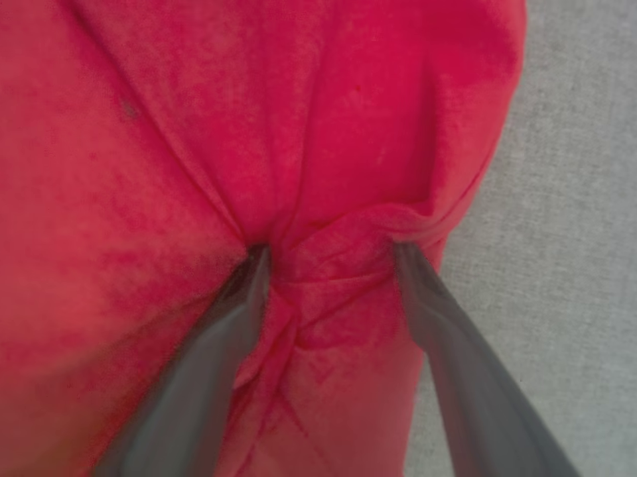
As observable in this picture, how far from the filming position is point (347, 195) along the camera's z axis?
0.09m

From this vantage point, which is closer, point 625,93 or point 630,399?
point 625,93

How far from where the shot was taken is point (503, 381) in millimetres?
58

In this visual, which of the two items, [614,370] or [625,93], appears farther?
[614,370]

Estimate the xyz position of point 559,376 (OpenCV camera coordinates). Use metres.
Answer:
(0.075, 0.044, 0.094)

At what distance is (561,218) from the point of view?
0.08 metres

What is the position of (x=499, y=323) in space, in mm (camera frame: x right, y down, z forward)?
(52, 25, 89)

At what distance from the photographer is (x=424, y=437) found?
9.8 cm

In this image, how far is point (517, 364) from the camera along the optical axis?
0.09m

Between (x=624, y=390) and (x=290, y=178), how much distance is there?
0.13 m

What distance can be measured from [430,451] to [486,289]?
5.7 cm

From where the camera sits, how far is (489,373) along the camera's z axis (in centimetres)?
5.9

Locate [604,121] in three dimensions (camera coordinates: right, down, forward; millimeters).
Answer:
(74, -31, 75)

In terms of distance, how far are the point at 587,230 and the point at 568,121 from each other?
31 mm

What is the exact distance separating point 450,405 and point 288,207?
0.06 metres

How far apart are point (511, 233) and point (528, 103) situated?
0.111 feet

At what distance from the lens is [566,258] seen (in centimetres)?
8.4

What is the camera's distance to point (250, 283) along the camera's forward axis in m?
0.08

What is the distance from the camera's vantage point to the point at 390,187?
0.09 metres

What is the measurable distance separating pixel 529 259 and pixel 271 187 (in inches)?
2.90
